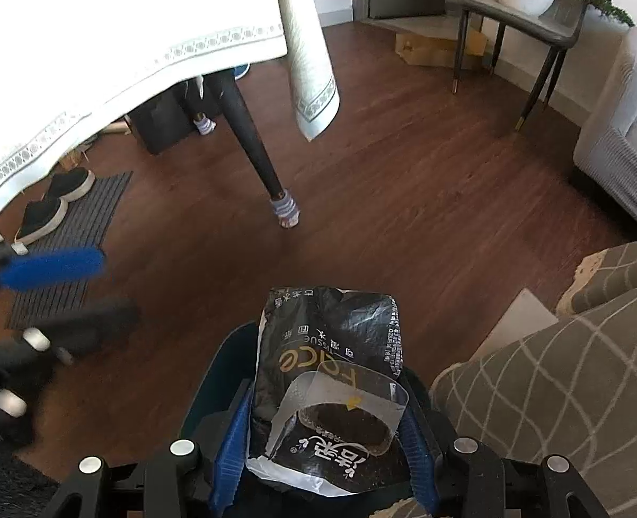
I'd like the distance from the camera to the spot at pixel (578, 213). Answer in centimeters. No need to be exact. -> 75cm
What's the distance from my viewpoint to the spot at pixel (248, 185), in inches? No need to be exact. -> 33in
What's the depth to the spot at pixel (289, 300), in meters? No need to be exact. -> 0.12m
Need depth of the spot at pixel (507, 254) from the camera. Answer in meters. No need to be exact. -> 0.68m
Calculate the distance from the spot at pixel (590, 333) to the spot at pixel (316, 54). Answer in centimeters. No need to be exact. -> 42cm
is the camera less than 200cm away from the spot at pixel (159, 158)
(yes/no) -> yes
